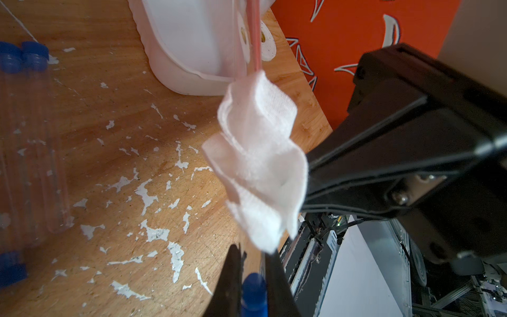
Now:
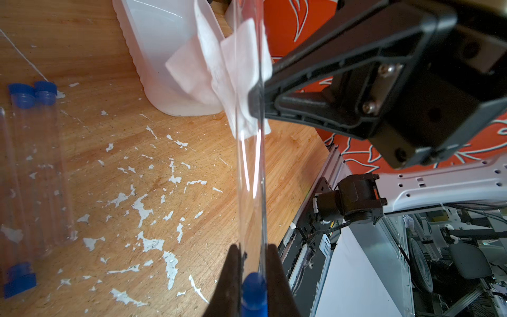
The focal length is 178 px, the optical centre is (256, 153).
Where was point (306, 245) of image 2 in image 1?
[313, 239]
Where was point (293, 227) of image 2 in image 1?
[301, 220]
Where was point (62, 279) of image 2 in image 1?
[57, 270]
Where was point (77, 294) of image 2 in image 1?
[74, 287]
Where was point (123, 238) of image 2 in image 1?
[125, 227]
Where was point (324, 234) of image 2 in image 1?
[331, 230]
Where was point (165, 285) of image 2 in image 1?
[170, 277]
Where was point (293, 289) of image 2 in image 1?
[300, 284]
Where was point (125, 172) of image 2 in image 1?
[127, 154]
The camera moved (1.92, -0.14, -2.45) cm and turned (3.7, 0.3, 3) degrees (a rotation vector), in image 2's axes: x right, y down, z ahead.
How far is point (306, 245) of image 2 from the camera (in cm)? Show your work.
Match in image 1: (313, 239)
Lens distortion: small, but non-square pixels can throw off triangulation
Depth by eye ≈ 38.2 cm
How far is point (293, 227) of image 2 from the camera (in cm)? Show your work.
Match in image 1: (301, 220)
Lens distortion: small
Corrected for the turn = (301, 220) rotated by (-3.7, -0.3, -3) degrees = (305, 231)
Disparity in x = 305 − 293 = 12 px
Pixels from centre = 305 − 256 = 49 px
Depth = (focal length × move right − pixels from centre × move ahead) / disparity = (178 × 1.92 − 49 × (-2.45)) / 12 = (341.76 − (-120.05)) / 12 = 461.81 / 12 = 38.5 cm
